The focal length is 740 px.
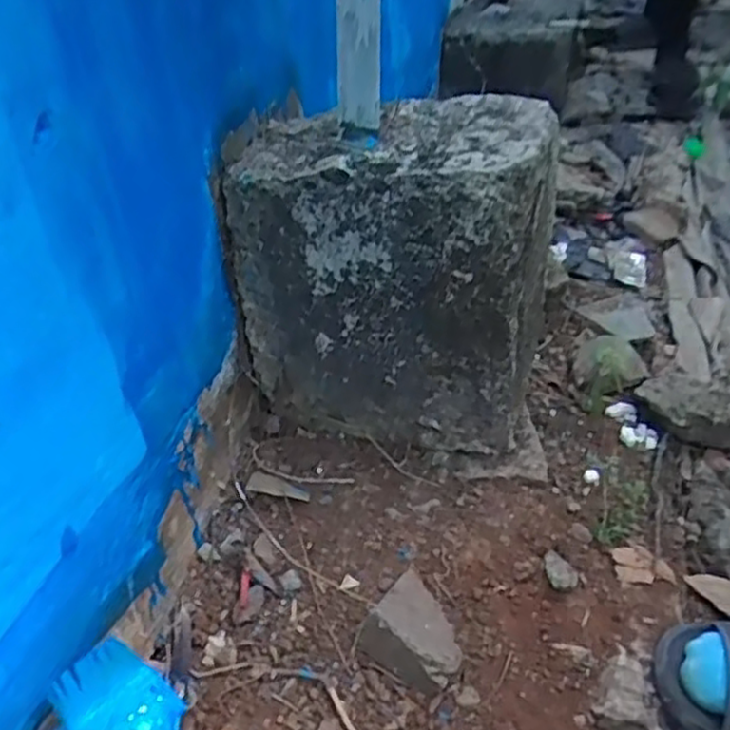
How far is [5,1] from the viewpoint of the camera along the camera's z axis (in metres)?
0.42

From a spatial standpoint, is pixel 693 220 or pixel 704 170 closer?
pixel 693 220

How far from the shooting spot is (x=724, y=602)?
0.72 m

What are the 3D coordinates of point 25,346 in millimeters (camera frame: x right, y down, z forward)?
(-216, -12, 473)

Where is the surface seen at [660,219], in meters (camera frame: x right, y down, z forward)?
(0.488, -0.241, 1.227)

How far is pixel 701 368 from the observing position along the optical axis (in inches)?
39.29

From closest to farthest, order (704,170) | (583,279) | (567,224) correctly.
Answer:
(583,279)
(567,224)
(704,170)

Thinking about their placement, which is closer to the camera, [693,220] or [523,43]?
[693,220]

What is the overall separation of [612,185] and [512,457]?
78.6 cm

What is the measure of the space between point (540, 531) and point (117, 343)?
0.42 m

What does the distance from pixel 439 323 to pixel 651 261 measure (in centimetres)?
59.9

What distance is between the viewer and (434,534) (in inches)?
27.51

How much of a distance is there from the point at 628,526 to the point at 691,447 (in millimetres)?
153

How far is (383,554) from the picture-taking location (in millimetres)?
687

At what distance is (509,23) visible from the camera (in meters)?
1.68

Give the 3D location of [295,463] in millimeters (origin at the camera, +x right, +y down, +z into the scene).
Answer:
(-73, 102, 772)

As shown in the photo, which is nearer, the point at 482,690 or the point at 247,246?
the point at 482,690

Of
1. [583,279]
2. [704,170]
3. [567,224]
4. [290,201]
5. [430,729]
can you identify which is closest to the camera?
[430,729]

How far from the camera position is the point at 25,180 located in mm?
456

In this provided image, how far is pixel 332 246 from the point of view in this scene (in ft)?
2.23

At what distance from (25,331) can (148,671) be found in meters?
0.24

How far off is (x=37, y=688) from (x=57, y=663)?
2.0 cm

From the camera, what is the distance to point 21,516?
493mm
